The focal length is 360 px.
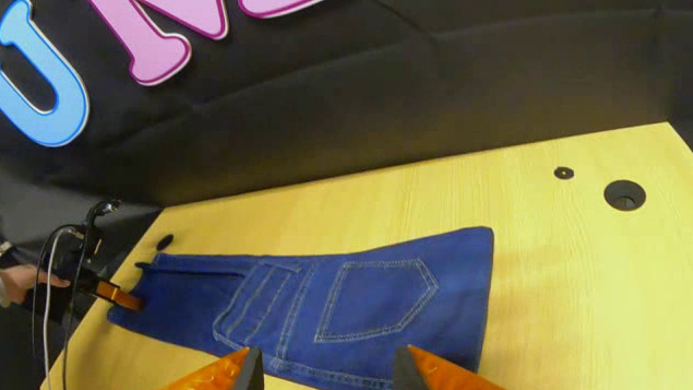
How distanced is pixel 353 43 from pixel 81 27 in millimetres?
408

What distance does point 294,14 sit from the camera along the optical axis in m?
0.35

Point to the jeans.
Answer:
(326, 302)

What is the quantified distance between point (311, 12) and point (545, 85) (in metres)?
0.31

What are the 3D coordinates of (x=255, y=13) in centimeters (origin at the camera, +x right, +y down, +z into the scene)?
(-10.2, -24.4, 35.2)

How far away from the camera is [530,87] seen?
39.4cm

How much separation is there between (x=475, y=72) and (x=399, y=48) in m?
0.10

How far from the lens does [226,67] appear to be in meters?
0.42

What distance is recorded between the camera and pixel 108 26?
357mm

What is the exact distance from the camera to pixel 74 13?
329 millimetres

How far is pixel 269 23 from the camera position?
365 millimetres

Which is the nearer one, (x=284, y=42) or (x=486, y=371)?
(x=486, y=371)

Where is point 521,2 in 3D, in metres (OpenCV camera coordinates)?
(0.203, -0.245, 0.303)

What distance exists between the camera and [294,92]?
449 mm

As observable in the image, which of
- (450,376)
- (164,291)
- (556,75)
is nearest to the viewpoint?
(450,376)

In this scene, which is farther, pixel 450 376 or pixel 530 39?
pixel 530 39

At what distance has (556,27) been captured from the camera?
318 mm

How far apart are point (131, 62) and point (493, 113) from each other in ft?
1.72
